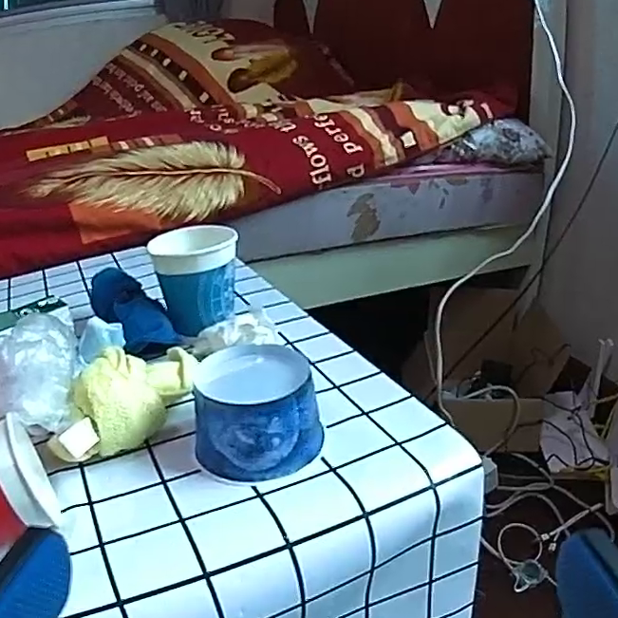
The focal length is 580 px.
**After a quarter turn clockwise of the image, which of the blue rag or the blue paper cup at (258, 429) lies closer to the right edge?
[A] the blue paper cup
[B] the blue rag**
[B]

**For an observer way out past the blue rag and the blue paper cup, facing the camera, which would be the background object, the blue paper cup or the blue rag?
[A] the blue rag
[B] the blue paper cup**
[B]

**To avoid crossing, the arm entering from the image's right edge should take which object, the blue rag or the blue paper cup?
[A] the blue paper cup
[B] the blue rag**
[A]

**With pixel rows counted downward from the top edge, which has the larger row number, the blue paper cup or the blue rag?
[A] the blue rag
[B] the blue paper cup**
[B]

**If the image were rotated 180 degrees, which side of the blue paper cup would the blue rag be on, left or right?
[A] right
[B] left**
[A]

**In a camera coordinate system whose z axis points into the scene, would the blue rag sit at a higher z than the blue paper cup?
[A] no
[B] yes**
[B]

